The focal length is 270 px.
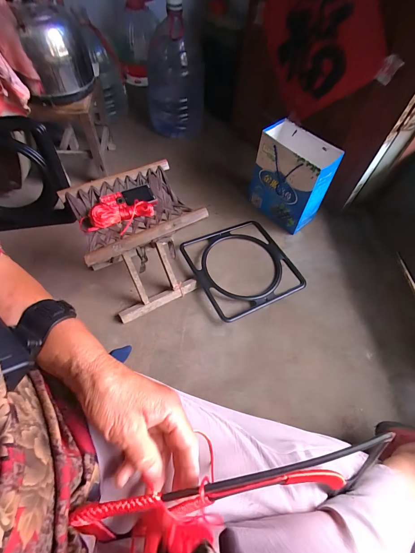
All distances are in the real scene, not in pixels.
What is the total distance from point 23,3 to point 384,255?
49.10 inches

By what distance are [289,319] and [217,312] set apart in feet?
0.727

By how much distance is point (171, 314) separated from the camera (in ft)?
2.719

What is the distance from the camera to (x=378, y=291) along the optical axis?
87.4 centimetres

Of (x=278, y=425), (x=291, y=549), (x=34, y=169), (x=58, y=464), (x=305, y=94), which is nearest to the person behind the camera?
(x=58, y=464)

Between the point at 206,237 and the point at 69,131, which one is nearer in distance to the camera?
the point at 206,237

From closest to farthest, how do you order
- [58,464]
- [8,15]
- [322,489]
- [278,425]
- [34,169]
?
[58,464] → [322,489] → [278,425] → [8,15] → [34,169]

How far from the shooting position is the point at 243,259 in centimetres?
96.4

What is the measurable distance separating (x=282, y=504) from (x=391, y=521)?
0.166m

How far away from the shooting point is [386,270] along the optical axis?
89.3 centimetres

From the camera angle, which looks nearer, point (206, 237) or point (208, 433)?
point (208, 433)

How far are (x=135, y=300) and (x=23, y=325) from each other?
0.590 meters

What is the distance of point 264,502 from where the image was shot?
0.319 meters

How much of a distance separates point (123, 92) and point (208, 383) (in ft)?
4.684

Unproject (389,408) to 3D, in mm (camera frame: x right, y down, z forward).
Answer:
(474, 343, 712)

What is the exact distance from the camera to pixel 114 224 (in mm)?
619

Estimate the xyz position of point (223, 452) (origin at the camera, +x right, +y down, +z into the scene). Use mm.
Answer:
(19, 209, 326)

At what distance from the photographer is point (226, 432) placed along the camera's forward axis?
349mm

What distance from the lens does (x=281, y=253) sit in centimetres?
97.1

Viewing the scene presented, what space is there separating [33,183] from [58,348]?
1.120 metres

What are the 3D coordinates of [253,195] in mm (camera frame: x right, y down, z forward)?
(181, -316, 1071)

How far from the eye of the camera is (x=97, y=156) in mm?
1023

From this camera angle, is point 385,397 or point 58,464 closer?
point 58,464
